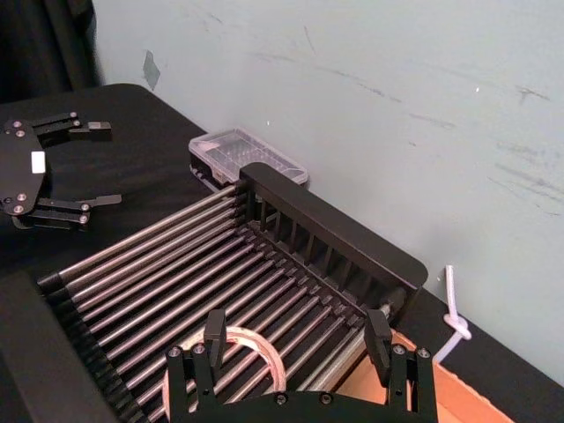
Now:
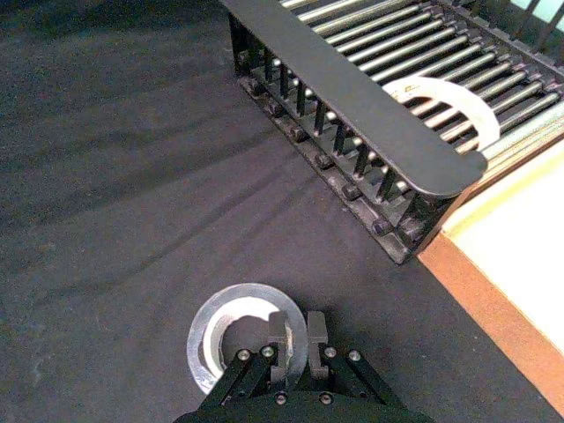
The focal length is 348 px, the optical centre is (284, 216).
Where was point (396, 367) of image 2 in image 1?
out of view
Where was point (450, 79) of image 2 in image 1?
[265, 320]
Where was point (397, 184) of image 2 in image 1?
out of view
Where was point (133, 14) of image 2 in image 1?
out of view
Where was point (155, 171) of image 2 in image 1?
out of view
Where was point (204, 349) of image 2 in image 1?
out of view
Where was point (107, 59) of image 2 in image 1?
out of view
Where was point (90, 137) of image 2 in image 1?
out of view
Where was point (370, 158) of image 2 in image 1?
out of view
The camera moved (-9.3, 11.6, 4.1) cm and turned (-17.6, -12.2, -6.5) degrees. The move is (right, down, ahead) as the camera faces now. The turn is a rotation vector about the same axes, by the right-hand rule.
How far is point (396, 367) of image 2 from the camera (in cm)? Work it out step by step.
In image 1: out of view, so can't triangulate
Depth by eye ≈ 18.6 cm
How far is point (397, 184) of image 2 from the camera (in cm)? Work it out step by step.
In image 1: out of view, so can't triangulate
Depth by eye ≈ 23.0 cm
